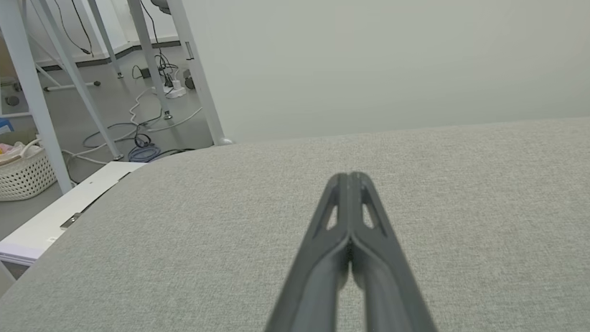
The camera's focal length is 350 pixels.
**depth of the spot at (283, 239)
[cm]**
31.6 cm from the camera.

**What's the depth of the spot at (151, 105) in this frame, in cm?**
Its depth is about 192.6 cm.

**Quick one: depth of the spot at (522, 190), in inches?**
I'd say 11.9 in.

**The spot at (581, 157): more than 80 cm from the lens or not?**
no

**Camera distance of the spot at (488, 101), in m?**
The spot at (488, 101) sits about 0.637 m away.

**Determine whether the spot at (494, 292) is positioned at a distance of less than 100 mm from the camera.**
no

